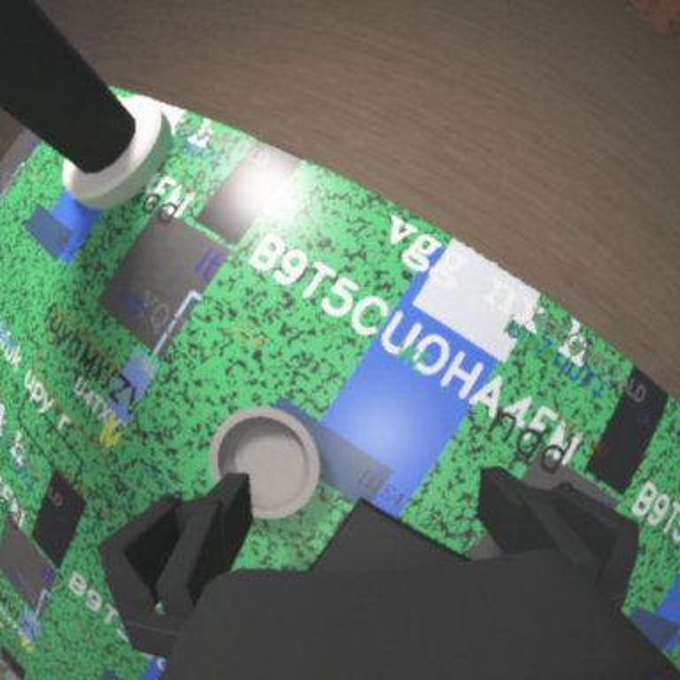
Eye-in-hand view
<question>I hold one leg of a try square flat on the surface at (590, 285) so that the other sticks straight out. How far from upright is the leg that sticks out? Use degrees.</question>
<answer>0°</answer>
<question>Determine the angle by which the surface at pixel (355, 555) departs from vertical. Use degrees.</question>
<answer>90°</answer>
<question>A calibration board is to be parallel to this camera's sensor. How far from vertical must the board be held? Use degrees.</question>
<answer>80°</answer>
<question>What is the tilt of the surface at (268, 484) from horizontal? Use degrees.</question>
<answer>2°</answer>
